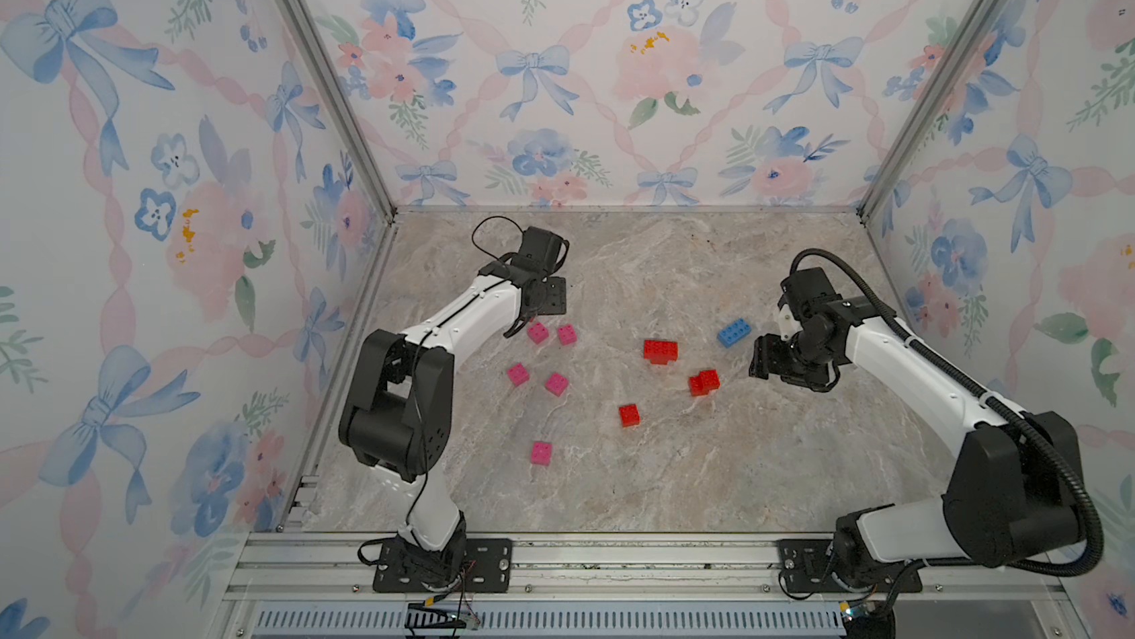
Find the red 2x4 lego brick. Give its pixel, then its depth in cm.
(656, 352), 95.1 cm
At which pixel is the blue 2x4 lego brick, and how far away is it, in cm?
(734, 333), 99.3 cm
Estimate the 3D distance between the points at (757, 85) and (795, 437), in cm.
67.9
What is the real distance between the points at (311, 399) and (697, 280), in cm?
81.0
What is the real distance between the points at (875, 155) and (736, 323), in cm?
52.8
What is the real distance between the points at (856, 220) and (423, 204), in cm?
107.2
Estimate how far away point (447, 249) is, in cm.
115.6
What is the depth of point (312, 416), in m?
0.956
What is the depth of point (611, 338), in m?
1.010
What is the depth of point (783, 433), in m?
0.892
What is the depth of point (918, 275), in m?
1.083
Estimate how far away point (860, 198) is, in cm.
124.5
